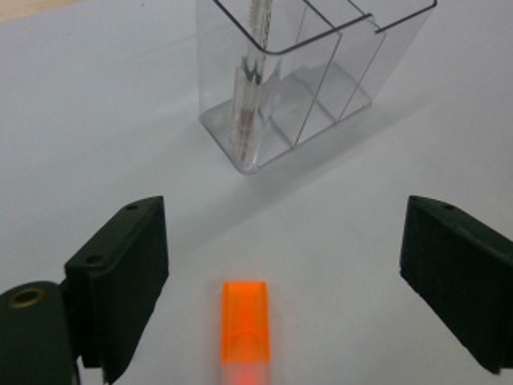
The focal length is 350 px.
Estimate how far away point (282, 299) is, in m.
0.201
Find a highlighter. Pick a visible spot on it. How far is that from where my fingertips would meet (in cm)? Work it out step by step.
Where the fingertips would meet: pixel (285, 215), depth: about 11.4 cm
Highlighter: pixel (244, 321), depth: about 17.8 cm
Ahead = object depth - fingertip depth = 17.8 - 11.4 = 6.4 cm
Right of the fingertips: about -1.6 cm
Down from the fingertips: about 5.8 cm
Total distance = sqrt(ahead^2 + right^2 + down^2) = sqrt(6.4^2 + (-1.6)^2 + 5.8^2) = 8.8 cm
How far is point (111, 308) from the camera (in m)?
0.066
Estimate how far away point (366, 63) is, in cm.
19.9
